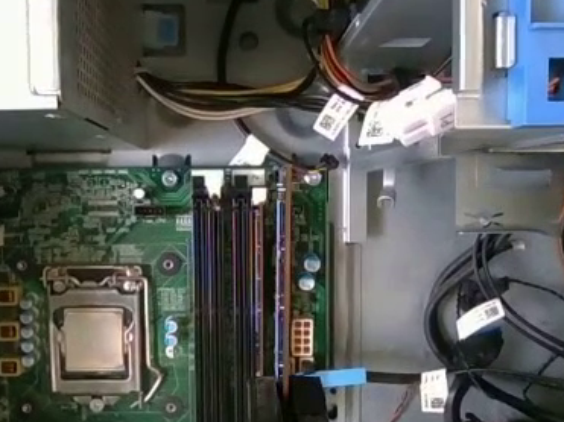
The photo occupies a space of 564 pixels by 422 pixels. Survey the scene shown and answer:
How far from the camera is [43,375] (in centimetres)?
29.9

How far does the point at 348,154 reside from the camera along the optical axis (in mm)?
314

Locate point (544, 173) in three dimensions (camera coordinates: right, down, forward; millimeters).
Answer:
(114, -16, 271)

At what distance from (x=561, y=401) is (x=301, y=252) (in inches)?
6.44

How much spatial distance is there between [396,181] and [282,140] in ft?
0.213

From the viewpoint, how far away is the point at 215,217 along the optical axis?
0.296m

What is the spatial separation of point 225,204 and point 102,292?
0.077m

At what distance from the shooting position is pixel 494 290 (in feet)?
0.972

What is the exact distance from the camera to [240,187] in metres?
0.285

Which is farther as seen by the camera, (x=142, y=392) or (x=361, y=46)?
(x=142, y=392)

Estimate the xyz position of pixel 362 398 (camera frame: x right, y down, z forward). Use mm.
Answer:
(44, 102, 327)

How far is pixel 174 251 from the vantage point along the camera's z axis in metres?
0.302

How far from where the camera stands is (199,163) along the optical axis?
0.310 meters

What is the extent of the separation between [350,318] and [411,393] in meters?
0.053

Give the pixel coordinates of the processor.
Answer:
(98,331)

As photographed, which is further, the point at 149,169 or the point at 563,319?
the point at 563,319

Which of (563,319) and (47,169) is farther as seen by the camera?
(563,319)

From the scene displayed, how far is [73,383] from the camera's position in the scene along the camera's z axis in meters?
0.295

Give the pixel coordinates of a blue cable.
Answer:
(336, 380)
